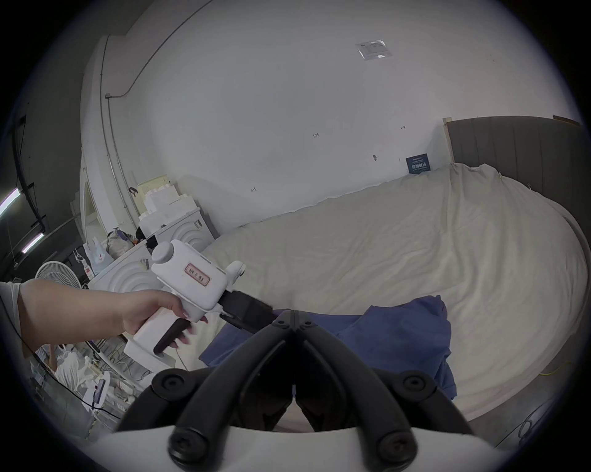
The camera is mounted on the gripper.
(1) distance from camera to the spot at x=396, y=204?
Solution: Around 0.649 meters.
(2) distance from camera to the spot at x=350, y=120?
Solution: Around 0.979 meters.
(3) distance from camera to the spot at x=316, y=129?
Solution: Around 1.070 meters.
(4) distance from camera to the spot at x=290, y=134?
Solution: Around 1.129 meters.
